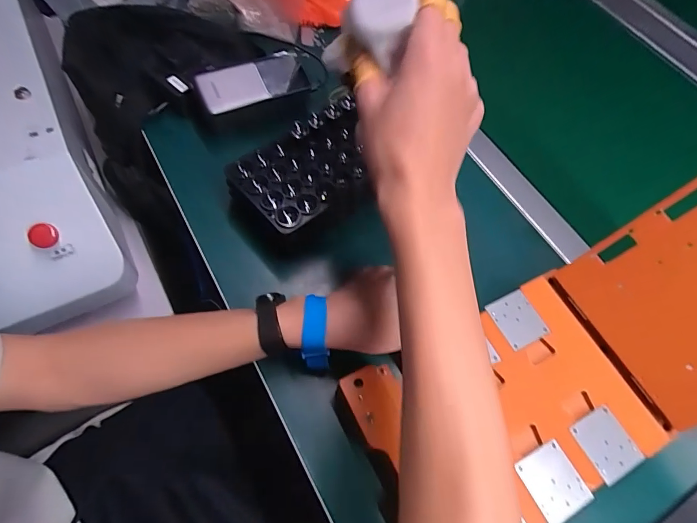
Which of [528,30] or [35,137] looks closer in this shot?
[35,137]

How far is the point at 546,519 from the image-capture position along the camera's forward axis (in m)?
0.308

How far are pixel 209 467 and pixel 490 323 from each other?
14.36 inches

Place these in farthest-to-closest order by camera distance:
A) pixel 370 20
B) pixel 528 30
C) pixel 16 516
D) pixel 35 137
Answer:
1. pixel 528 30
2. pixel 35 137
3. pixel 16 516
4. pixel 370 20

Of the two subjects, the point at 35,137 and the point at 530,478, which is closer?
the point at 530,478

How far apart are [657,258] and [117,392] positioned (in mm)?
468

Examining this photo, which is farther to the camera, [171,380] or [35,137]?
[35,137]

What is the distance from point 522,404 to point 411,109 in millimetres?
261

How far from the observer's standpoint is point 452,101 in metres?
0.252

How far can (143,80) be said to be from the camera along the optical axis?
1.543ft

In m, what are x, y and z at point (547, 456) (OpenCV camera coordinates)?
(0.160, 0.157, 0.330)

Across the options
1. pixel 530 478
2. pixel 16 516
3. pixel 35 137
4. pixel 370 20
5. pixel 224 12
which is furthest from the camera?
pixel 224 12

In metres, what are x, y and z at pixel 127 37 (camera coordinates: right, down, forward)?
(-0.267, -0.270, 0.493)

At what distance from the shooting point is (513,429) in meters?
0.340

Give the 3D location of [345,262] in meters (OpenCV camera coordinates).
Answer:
(-0.003, 0.002, 0.447)

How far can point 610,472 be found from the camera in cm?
32.7

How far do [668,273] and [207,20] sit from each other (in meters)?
0.599

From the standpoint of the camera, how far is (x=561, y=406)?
0.351 meters

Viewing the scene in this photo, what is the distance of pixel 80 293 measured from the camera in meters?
0.508

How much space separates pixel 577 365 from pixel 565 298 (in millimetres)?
63

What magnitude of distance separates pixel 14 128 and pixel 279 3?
387mm

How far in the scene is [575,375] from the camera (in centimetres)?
36.5

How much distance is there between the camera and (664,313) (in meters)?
0.345
